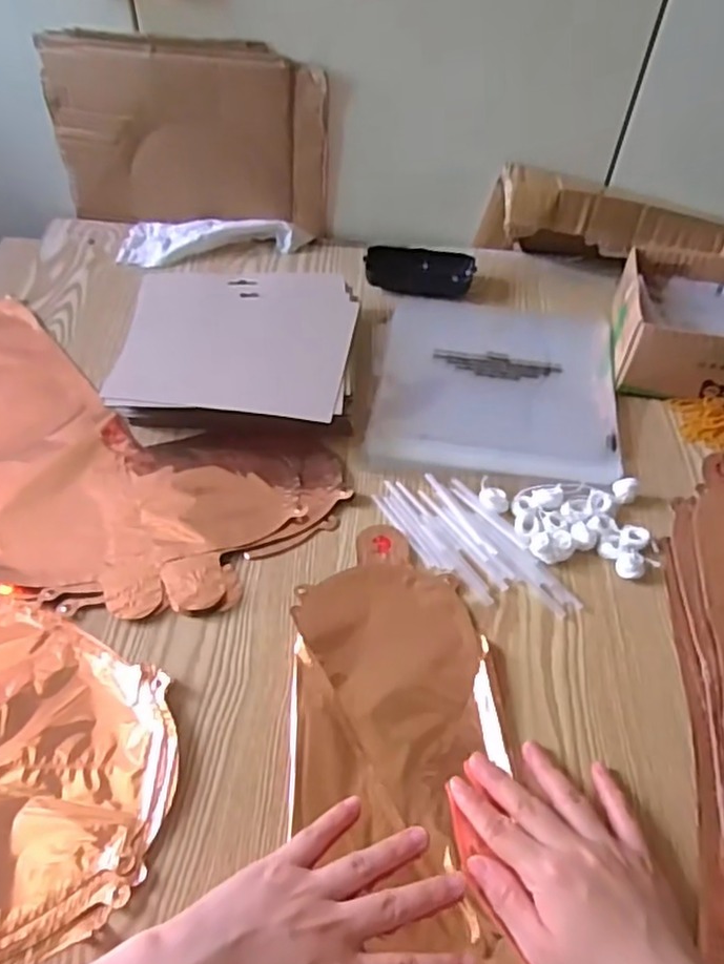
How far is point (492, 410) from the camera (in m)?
0.618
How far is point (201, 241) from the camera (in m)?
0.735
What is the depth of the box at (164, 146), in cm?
70.7
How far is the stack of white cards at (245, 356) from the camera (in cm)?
62.3
